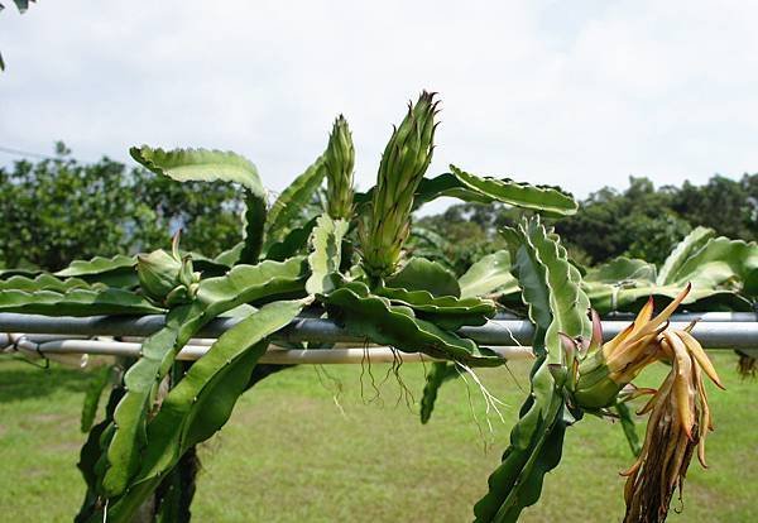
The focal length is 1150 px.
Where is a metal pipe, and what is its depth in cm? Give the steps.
Location: (269, 355)
Edge pixels: (15, 344), (531, 355)
Size in pixels = √((531 − 15)² + (355 − 344)²) = 516 px
Real size ≈ 71.1 cm
Depth = focal length × real size ÷ size in pixels = 1150 × 71.1 ÷ 516 = 158.5 cm
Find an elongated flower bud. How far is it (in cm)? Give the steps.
Location: (398, 187)
Edge pixels: (372, 277), (426, 91)
Size in pixels = √((426 − 372)² + (277 − 91)²) = 194 px
Real size ≈ 25.7 cm
Depth = focal length × real size ÷ size in pixels = 1150 × 25.7 ÷ 194 = 152.3 cm
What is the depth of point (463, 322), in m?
1.439
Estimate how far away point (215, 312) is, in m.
1.479
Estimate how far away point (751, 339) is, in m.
1.345
